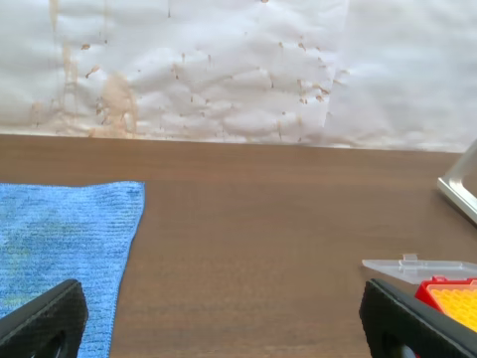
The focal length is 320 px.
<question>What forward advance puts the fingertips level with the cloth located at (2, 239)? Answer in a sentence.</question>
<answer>Along the gripper's pointing direction, the cloth lies ahead of the fingertips by 19.4 centimetres.</answer>
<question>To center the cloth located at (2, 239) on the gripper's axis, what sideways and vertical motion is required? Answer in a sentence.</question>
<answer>Aligning the claw with the cloth located at (2, 239) in the gripper's frame takes 24.3 centimetres to the left and 13.7 centimetres down.</answer>
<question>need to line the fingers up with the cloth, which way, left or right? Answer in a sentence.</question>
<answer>Aligning the TCP with the cloth requires a shift to the left.</answer>
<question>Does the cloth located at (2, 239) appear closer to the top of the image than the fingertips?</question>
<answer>Yes.</answer>
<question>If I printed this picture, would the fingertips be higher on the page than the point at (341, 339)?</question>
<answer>Yes.</answer>
